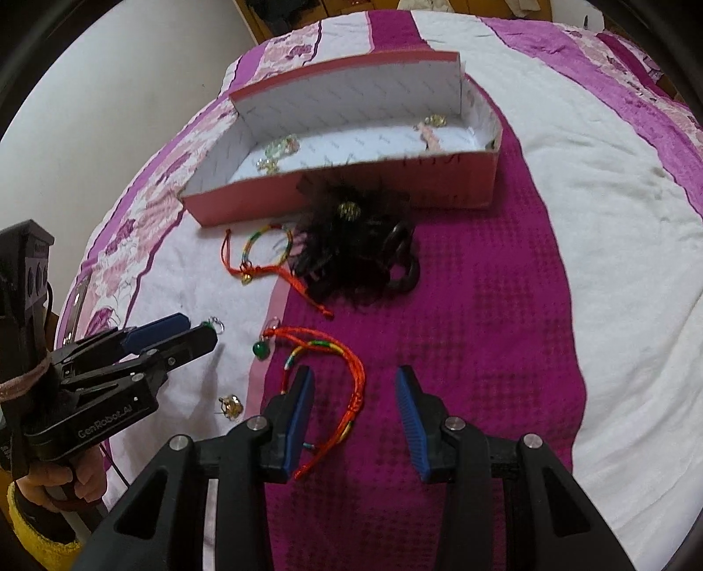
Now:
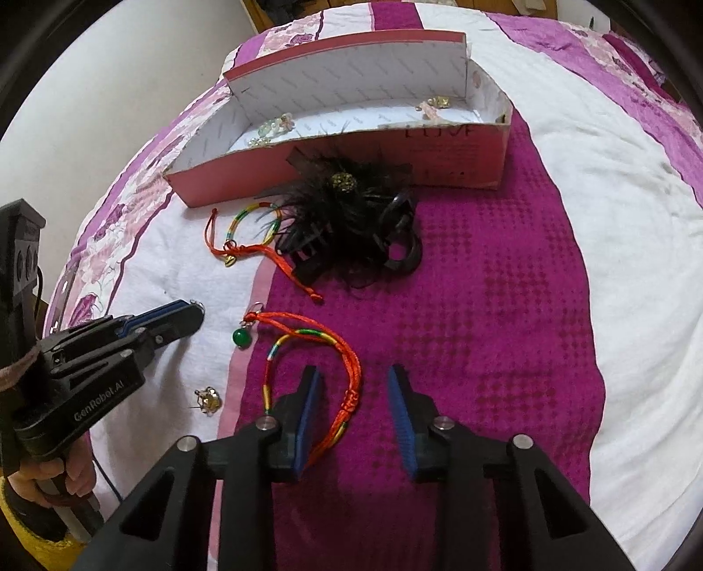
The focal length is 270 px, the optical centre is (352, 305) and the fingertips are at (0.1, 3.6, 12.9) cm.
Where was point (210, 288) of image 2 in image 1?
[227, 304]
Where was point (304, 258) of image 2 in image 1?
[316, 279]
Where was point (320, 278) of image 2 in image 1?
[330, 297]
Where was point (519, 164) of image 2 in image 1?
[510, 182]
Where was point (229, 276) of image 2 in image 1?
[246, 293]
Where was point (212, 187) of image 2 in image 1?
[225, 209]
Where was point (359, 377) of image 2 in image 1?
[363, 381]
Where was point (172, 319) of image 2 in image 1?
[184, 340]
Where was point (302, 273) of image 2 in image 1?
[315, 293]
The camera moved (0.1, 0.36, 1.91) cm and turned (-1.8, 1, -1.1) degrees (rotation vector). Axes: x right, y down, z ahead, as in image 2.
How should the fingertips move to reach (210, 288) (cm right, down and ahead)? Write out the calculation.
Match in image 1: (227, 304)
Lens distortion: too large to triangulate
Estimated depth: about 15.9 cm
Right of the camera: about -9.3 cm
Down from the camera: about -1.1 cm
Offset = (right, down, depth) - fingertips = (-9.3, -1.1, 15.9) - (0.1, 3.6, 12.9) = (-9.4, -4.7, 3.0) cm
Is that point where the fingertips would close? no
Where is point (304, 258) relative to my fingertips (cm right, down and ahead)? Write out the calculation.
Match in image 1: (316, 279)
Lens distortion: too large to triangulate
Estimated depth: about 14.0 cm
Right of the camera = (x - centre x) * depth / focal length = (304 - 352) * 14.0 / 270 = -2.5 cm
Down from the camera = (y - centre y) * depth / focal length = (258 - 305) * 14.0 / 270 = -2.4 cm
Offset = (right, down, depth) - fingertips = (-2.5, -2.4, 14.0) - (0.1, 3.6, 12.9) = (-2.6, -6.0, 1.1) cm
Is that point where the fingertips would close? no
